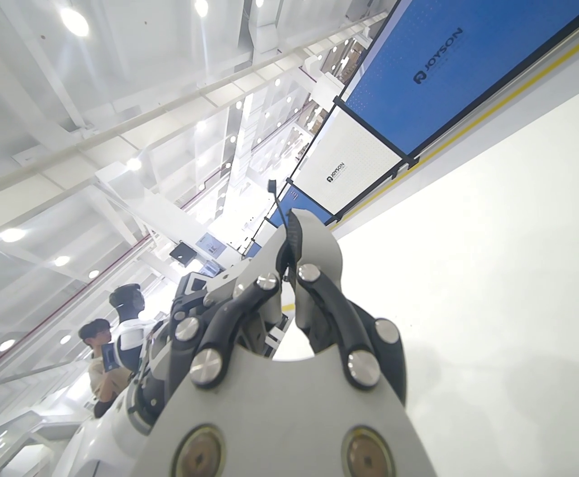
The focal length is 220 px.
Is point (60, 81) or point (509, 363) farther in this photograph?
point (60, 81)

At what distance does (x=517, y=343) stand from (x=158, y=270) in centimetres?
1099.2

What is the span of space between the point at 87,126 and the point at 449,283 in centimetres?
936.3

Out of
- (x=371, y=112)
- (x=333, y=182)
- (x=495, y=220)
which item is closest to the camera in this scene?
(x=495, y=220)

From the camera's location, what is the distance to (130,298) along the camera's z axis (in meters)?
1.447

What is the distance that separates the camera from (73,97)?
5537mm

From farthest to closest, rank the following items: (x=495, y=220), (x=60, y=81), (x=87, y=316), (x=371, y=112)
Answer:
(x=87, y=316)
(x=60, y=81)
(x=371, y=112)
(x=495, y=220)

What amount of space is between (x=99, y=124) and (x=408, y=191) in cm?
902.6

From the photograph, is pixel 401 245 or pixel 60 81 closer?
pixel 401 245

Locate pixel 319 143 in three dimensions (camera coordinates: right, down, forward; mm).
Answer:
(346, -1093, 2626)

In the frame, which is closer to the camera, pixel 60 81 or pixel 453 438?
pixel 453 438

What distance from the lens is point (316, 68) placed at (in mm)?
9655

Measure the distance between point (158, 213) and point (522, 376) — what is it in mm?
6788

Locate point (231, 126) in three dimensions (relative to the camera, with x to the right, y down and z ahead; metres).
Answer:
(-2.789, -4.585, 9.124)

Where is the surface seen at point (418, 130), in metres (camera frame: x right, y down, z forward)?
(1.299, -1.011, 2.110)

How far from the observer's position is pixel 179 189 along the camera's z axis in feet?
29.131

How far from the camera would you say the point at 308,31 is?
945.3 cm

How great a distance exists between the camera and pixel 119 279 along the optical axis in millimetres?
8958

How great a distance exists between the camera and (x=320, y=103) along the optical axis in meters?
9.747

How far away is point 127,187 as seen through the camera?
18.405 ft

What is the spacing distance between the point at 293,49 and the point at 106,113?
8065 millimetres

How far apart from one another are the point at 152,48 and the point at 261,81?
12.368 ft

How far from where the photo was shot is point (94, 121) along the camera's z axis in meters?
6.228
